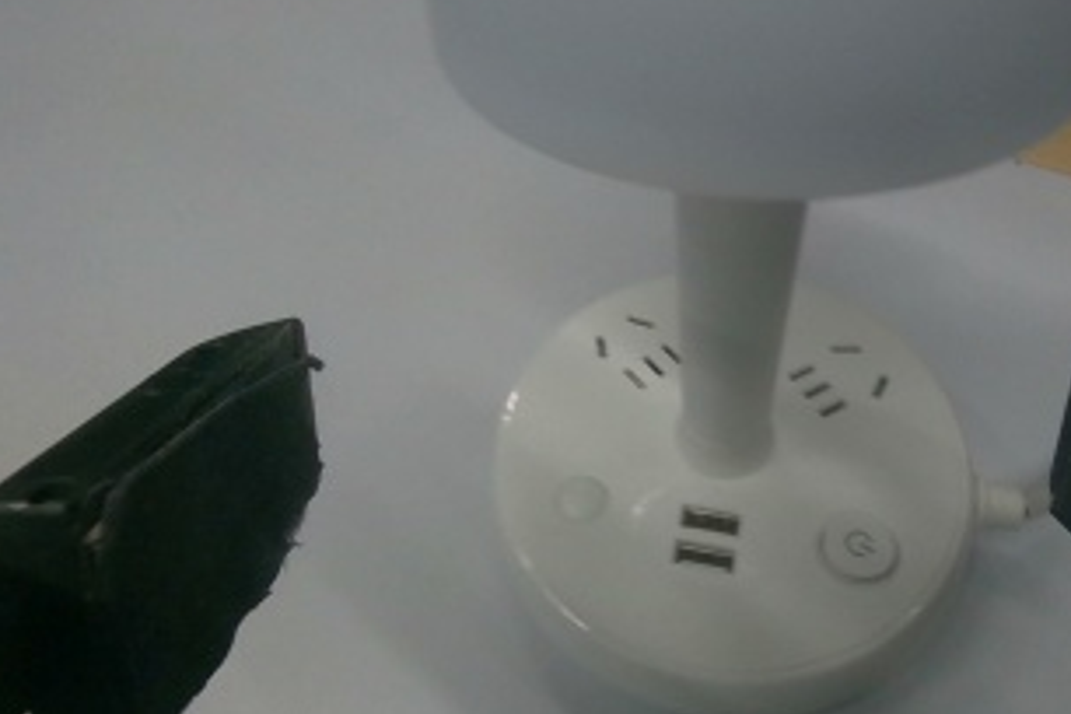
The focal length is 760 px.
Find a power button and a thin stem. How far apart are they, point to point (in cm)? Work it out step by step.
Power button: at (859, 551), depth ≈ 16.5 cm
Thin stem: at (729, 323), depth ≈ 14.3 cm
Offset across the image ≈ 5.9 cm
Depth offset = 16.5 - 14.3 = 2.2 cm
Total distance = sqrt(offset across the image^2 + depth offset^2) = sqrt(5.9^2 + 2.2^2) = 6.3 cm
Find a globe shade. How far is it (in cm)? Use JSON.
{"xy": [792, 8], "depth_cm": 7.0}
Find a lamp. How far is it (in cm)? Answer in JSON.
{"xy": [733, 414], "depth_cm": 16.5}
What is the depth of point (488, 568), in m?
0.20
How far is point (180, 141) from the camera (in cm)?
34.1
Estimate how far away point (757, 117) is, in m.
0.08
